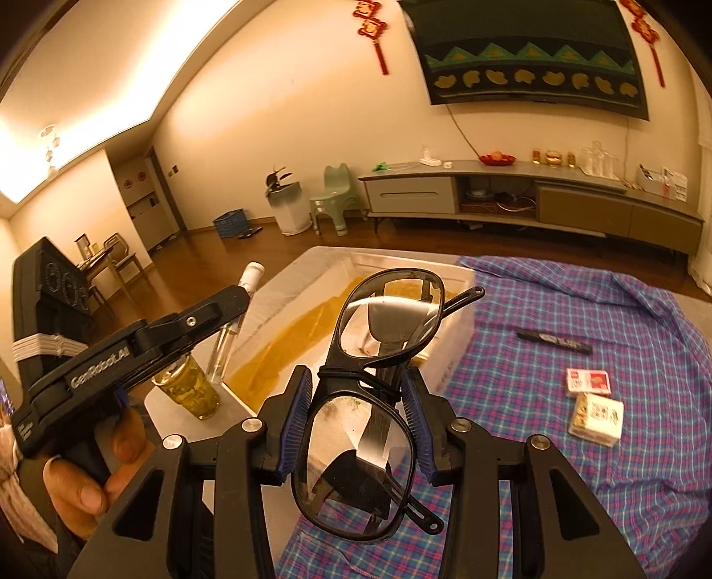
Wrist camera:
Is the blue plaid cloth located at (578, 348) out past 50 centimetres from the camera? no
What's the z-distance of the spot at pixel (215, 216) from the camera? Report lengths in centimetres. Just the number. 364.4
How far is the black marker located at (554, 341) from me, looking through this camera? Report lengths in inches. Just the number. 13.2
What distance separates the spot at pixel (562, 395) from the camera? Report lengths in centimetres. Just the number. 27.4
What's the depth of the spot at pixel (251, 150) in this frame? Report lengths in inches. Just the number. 97.4
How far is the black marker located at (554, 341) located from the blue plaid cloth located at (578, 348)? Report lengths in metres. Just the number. 0.045
